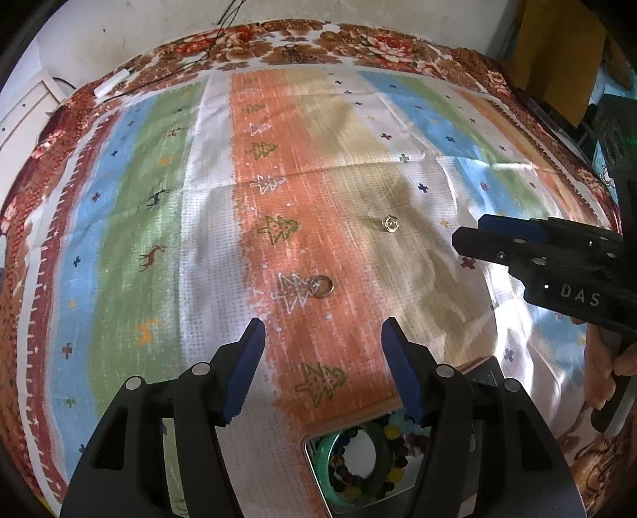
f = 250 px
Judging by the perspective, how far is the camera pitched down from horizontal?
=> 62°.
